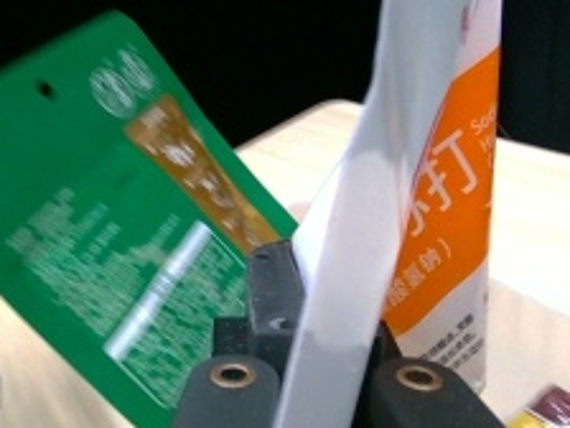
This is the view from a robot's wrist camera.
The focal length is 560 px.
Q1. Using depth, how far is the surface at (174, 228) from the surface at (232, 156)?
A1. Roughly 0.071 m in a straight line.

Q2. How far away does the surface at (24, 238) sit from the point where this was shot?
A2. Looks like 0.198 m.

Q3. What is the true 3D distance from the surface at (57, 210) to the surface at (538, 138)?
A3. 1.349 m or so.

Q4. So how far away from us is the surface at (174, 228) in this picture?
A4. 0.256 m, roughly.

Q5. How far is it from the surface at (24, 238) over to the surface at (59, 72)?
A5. The distance is about 0.082 m.

